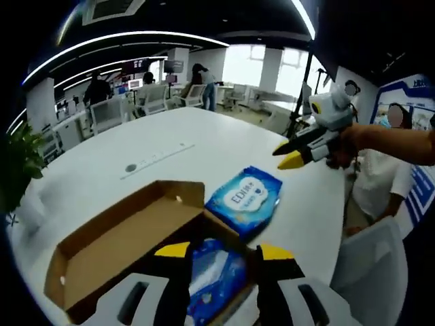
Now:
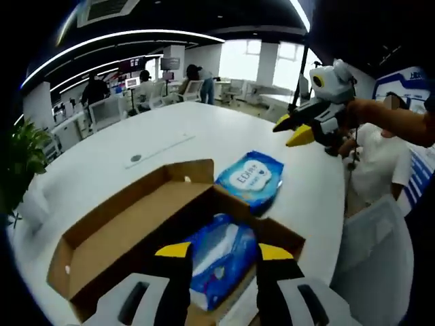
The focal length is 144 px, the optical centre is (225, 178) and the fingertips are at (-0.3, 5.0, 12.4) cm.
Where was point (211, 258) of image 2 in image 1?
[199, 284]
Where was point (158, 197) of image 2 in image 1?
[150, 215]
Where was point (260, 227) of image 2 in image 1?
[251, 254]
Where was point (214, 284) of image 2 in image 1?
[201, 308]
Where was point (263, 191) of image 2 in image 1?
[258, 212]
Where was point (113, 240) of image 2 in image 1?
[106, 257]
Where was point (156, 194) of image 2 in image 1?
[149, 211]
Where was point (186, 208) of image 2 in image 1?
[175, 235]
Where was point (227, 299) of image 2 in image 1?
[213, 321]
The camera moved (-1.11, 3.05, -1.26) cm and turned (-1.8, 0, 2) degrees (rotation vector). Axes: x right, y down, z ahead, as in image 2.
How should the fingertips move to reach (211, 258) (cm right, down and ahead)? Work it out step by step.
Match in image 1: (199, 284)
Lens distortion: too large to triangulate
Depth by eye ≈ 16.5 cm
Right of the camera ≈ -1.8 cm
Down from the camera ≈ 10.3 cm
From the fingertips = (right, down, depth) − fingertips = (-1.8, 10.3, 16.5) − (-0.3, 5.0, 12.4) = (-1.5, 5.3, 4.1) cm
Would the fingertips close on that exact spot? no
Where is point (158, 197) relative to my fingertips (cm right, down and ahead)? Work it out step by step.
Match in image 1: (150, 215)
Lens distortion: too large to triangulate
Depth by eye ≈ 24.1 cm
Right of the camera ≈ -12.2 cm
Down from the camera ≈ 3.5 cm
From the fingertips = (right, down, depth) − fingertips = (-12.2, 3.5, 24.1) − (-0.3, 5.0, 12.4) = (-11.9, -1.5, 11.7) cm
Would the fingertips close on that exact spot? no
